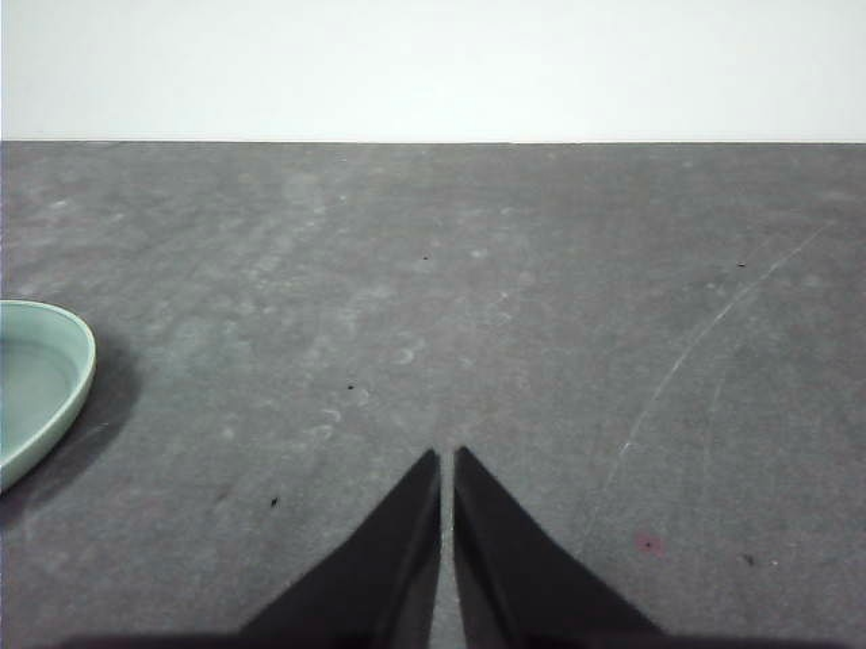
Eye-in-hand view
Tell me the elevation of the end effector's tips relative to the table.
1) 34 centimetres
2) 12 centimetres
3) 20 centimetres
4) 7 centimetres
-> 2
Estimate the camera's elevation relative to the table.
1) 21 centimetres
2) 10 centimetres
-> 1
